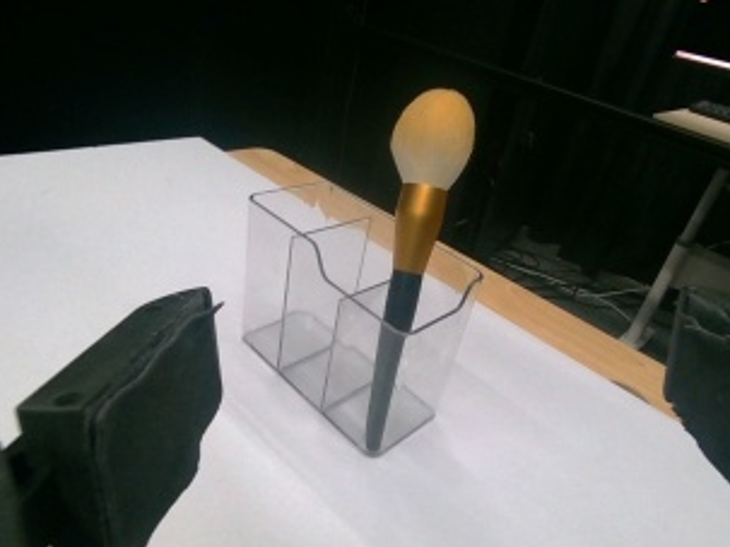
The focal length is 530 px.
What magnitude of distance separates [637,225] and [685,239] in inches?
21.20

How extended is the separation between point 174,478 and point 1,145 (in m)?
1.206

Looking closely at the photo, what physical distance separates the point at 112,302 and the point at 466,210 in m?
1.487

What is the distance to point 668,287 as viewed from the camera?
1.516 metres

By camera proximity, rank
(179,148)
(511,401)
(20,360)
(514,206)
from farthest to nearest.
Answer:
(514,206)
(179,148)
(511,401)
(20,360)

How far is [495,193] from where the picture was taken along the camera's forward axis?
5.528 ft

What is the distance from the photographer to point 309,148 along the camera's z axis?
1.503m

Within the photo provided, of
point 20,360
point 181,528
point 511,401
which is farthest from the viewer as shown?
point 511,401

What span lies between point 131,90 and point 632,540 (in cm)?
124.9

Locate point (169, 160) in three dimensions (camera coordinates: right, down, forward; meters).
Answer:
(-0.211, -0.123, 0.584)

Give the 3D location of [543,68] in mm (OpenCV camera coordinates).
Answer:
(596, -683, 1711)

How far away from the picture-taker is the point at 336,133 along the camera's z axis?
152.0 centimetres

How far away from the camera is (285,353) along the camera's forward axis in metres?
0.316

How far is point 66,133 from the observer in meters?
1.123

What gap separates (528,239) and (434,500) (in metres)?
2.116

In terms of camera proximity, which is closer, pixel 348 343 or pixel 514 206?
pixel 348 343

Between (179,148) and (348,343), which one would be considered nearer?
(348,343)

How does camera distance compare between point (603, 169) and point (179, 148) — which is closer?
point (179, 148)

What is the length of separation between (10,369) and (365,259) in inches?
8.13

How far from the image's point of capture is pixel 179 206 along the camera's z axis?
1.636 feet

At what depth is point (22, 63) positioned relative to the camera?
1010 millimetres

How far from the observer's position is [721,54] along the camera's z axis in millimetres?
1311

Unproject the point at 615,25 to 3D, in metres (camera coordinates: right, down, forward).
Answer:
(0.884, -0.875, 1.788)
